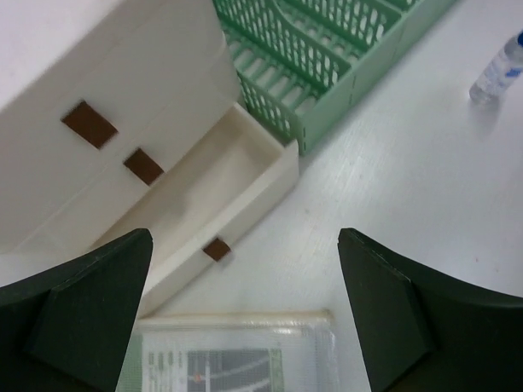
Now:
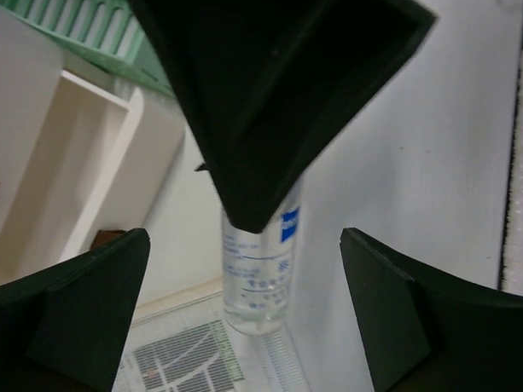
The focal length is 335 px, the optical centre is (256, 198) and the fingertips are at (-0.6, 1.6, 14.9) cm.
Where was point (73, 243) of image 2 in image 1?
[197, 241]
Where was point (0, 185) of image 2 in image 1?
[163, 173]
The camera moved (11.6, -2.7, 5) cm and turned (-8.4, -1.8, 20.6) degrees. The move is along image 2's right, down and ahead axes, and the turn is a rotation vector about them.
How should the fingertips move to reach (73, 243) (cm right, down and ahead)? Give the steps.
Same point in image 1: (197, 241)
Lens distortion: small
With the camera's turn undone = (197, 241) rotated by (8.4, 1.8, -20.6) degrees = (218, 208)
Parallax in x = 218 - 73 = 145 px
Pixels from centre = 218 - 256 = -38 px
Depth = (focal length * move right - pixels from centre * move ahead) / parallax = (335 * 11.6 - (-38) * 5) / 145 = (3886 - (-190)) / 145 = 4076 / 145 = 28.1 cm
Right of the camera ~ -15.5 cm
Down from the camera ~ 3.8 cm
Offset = (right, down, depth) - fingertips = (-15.5, 3.8, 28.1) - (-0.6, 1.6, 14.9) = (-14.9, 2.2, 13.2) cm
Between the fingers? no
